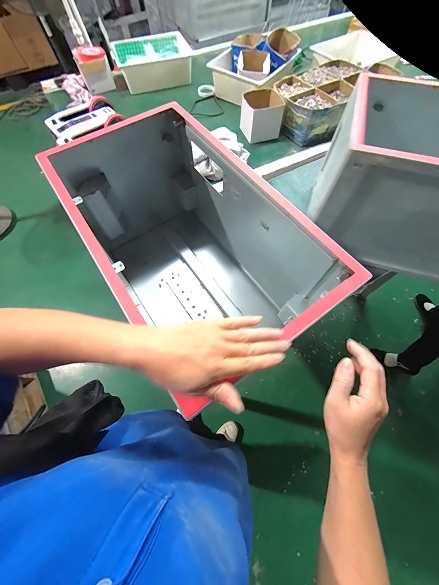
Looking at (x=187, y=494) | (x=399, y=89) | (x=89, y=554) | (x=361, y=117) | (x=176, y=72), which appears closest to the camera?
(x=89, y=554)

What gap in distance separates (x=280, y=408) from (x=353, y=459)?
1.010m

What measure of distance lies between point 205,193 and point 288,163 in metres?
0.439

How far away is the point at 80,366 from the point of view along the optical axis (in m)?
1.284

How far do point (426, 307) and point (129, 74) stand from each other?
2048 millimetres

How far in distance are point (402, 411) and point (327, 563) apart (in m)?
1.261

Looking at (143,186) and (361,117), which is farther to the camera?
(143,186)

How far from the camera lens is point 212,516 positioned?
22.0cm

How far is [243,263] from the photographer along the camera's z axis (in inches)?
26.47

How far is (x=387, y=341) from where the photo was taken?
4.361 ft

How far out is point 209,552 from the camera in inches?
7.28

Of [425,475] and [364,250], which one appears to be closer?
[364,250]

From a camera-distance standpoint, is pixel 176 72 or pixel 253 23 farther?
pixel 253 23

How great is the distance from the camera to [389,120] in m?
0.604

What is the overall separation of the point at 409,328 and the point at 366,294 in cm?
30.3

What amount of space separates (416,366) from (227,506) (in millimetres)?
1297

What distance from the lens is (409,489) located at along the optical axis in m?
1.002

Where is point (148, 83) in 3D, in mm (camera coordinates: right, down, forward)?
(-356, -1057, 1147)

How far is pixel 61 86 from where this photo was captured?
3.808ft

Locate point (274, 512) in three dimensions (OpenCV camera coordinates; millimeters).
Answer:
(249, 999, 1033)

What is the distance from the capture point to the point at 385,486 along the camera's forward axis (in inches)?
41.98

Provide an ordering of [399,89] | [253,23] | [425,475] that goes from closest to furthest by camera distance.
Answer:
[399,89]
[425,475]
[253,23]

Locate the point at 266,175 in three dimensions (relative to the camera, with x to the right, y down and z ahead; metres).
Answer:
(0.176, -0.435, 0.848)
